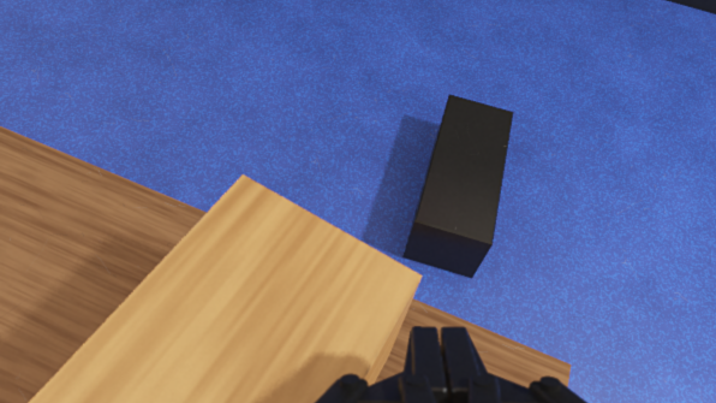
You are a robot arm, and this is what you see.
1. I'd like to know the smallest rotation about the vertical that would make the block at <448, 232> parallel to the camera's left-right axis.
73°
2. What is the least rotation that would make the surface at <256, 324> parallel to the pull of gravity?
90°
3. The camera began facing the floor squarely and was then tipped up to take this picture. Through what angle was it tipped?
32°
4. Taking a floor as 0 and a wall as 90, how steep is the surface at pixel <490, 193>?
0°
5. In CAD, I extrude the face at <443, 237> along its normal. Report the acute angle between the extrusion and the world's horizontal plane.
0°
